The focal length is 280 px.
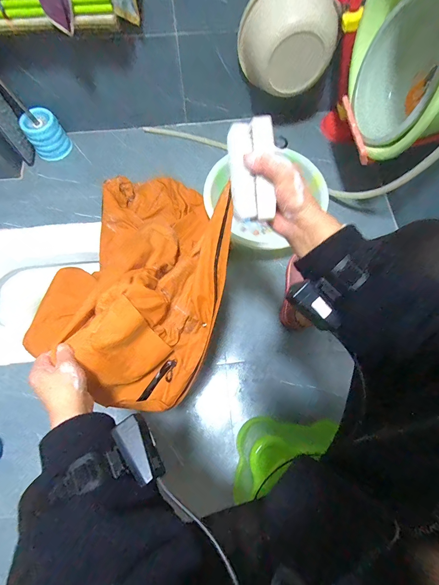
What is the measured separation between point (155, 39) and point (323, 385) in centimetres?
108.5

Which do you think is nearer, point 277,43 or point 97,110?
point 277,43

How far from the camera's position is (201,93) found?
935 mm

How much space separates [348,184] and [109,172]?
0.89 meters

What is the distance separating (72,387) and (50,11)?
0.86 m

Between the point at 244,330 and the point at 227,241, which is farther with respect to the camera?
the point at 244,330

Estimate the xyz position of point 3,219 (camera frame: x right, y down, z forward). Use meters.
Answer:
(-0.715, -0.241, 0.923)

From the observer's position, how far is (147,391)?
1.662ft

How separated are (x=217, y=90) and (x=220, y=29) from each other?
0.16 meters

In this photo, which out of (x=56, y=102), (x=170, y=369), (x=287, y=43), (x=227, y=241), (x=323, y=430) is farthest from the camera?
(x=56, y=102)

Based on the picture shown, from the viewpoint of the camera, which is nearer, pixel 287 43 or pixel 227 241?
pixel 227 241

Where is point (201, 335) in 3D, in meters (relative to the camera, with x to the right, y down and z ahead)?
(-0.032, 0.077, 0.495)

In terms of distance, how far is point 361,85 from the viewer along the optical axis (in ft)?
2.41

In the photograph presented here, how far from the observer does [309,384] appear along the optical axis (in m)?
0.74

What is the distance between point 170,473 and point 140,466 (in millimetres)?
435

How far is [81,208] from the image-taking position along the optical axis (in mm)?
949

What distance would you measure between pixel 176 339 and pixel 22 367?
0.56 meters

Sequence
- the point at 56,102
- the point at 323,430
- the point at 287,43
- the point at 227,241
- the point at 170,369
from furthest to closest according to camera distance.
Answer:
the point at 56,102
the point at 287,43
the point at 323,430
the point at 170,369
the point at 227,241

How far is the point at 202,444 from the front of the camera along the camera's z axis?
69.9 centimetres

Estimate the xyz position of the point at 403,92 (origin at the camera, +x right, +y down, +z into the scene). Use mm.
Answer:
(459, -501, 697)

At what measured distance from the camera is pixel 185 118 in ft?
3.31

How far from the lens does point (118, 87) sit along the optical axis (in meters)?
0.92

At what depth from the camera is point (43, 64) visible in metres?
0.82
